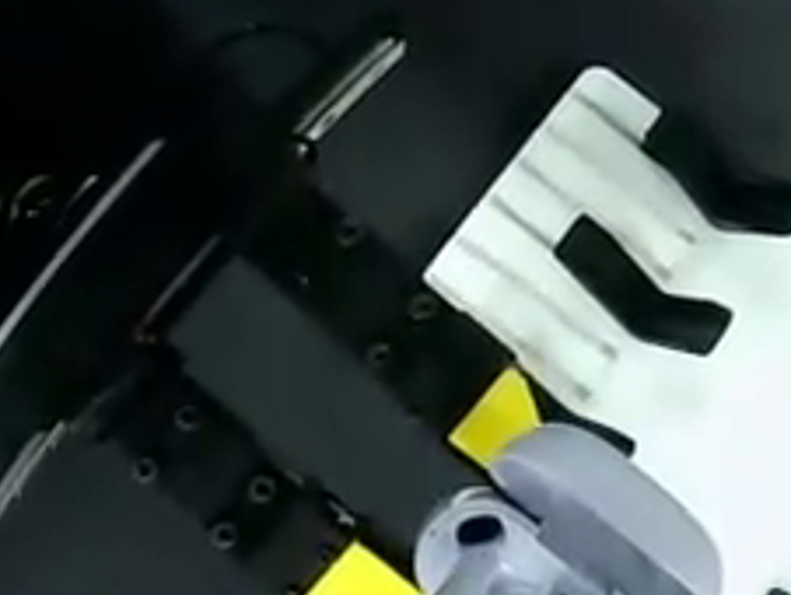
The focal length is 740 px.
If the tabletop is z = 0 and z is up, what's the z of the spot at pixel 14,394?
It's 152 mm up.
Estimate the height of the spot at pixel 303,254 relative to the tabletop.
Its height is 144 mm.
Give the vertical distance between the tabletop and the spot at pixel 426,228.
Its height is 0 mm.
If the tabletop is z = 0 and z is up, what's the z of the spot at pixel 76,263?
It's 156 mm up.
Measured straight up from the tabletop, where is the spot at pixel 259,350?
It's 0 mm up.
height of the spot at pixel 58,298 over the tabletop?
It's 155 mm up.
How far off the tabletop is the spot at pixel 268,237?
It's 145 mm up.
